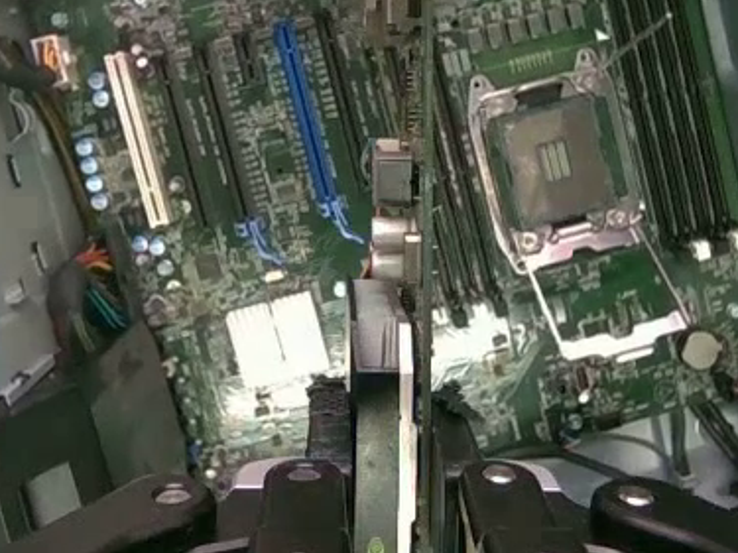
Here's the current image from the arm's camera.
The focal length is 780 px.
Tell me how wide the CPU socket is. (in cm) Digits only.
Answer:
7.6
